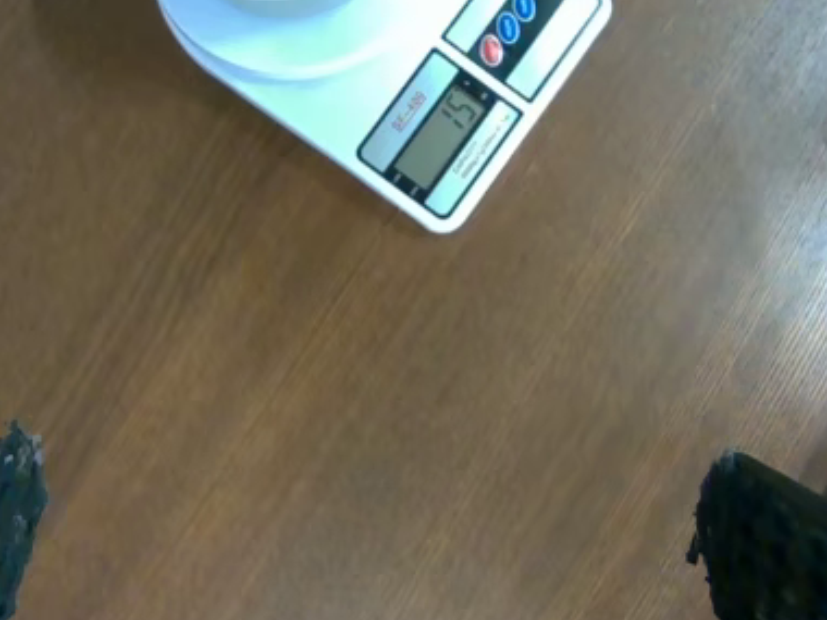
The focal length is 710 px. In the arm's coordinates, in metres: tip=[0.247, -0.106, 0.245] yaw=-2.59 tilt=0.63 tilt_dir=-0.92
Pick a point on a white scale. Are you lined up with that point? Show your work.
White scale: at (412, 79)
Where the gripper would land, going straight down: (414, 393)
Gap right in the image ~ -0.001 m
Gap up in the image ~ 0.152 m
Image right, in the arm's axes = (cos(yaw), sin(yaw)) = (cos(-2.59), sin(-2.59)) = (-0.852, -0.524)
Image up, in the arm's axes = (-sin(yaw), cos(yaw)) = (0.524, -0.852)
Move = gap right * image right + gap up * image up = -0.001 * (-0.852, -0.524) + 0.152 * (0.524, -0.852) = (0.081, -0.129) m
New position = tip + move = (0.247, -0.106) + (0.081, -0.129) = (0.328, -0.235) m
Length of the move = sqrt(0.081**2 + (-0.129)**2) = 0.152 m
Lined up (within 0.02 m)? 0.152 >= 0.02, so no
